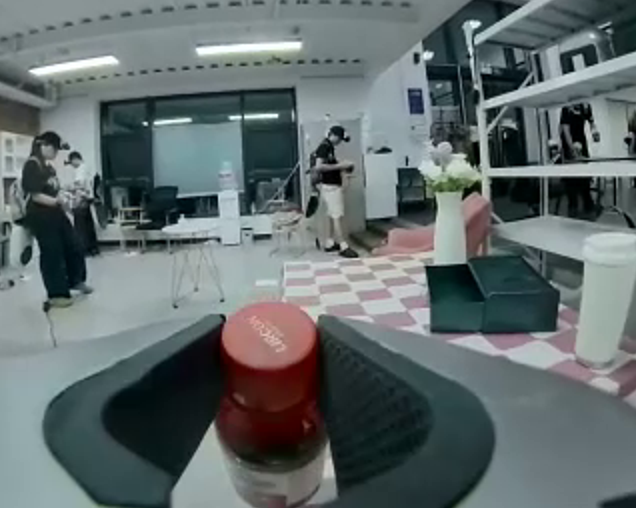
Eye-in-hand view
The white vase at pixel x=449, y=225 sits 87 cm from the camera.
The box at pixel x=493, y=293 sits 57 cm from the camera.
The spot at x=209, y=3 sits 228 cm from the camera.
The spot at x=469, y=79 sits 536 cm from the camera.
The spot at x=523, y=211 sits 356 cm from the camera.
